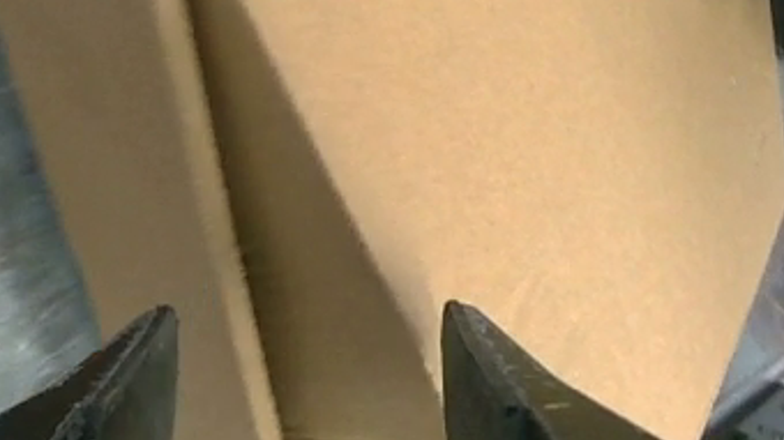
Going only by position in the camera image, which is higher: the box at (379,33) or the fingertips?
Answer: the box at (379,33)
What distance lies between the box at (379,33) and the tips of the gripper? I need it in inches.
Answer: 2.1 inches
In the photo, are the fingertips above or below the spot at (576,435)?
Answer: above
